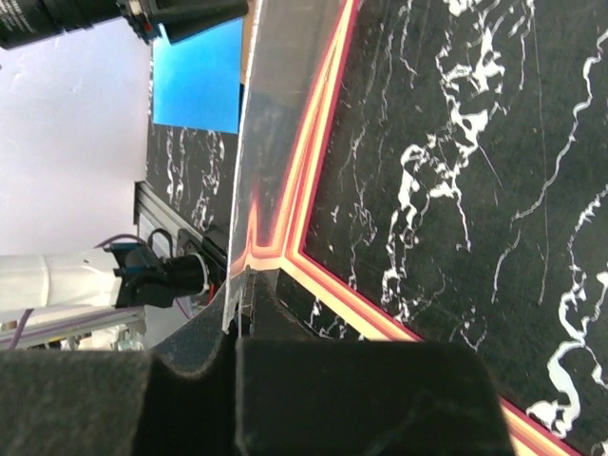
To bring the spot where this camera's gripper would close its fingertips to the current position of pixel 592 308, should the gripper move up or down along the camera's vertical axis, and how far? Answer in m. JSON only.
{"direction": "down", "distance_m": 0.028}

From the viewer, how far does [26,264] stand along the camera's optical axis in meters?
0.439

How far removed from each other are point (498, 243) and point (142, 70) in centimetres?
67.2

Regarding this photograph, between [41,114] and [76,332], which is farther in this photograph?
[76,332]

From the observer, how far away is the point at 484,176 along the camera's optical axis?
29.3 cm

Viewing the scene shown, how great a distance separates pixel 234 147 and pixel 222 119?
0.042m

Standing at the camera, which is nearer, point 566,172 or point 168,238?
point 566,172

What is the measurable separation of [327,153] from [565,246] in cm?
21.4

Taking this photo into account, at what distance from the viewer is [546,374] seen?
0.276 metres

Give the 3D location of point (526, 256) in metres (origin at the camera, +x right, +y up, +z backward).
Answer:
(0.143, -0.019, -0.278)

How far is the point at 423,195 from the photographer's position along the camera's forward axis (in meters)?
0.330

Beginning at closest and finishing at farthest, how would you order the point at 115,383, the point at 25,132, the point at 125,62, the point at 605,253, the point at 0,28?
the point at 115,383, the point at 605,253, the point at 0,28, the point at 25,132, the point at 125,62

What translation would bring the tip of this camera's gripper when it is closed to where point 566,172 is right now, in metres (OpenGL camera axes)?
(0.176, 0.052, -0.109)

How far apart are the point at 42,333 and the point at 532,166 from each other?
755 millimetres

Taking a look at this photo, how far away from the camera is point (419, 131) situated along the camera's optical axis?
32.7 centimetres

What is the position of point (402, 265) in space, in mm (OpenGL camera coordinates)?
(81, -31, -351)

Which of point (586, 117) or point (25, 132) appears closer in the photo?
point (586, 117)

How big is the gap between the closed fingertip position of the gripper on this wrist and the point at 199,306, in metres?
0.529

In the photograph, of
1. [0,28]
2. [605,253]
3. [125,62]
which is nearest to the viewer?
[605,253]

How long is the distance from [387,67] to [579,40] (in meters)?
0.133

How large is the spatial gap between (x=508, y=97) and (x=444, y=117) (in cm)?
4.6

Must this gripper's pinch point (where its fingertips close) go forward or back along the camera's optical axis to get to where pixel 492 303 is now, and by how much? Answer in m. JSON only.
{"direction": "forward", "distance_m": 0.150}

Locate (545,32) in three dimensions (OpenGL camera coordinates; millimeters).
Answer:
(143, 116, -257)

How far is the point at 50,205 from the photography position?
721 mm

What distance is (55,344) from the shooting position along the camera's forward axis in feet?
2.292

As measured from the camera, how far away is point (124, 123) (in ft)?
2.438

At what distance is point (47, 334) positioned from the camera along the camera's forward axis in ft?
2.233
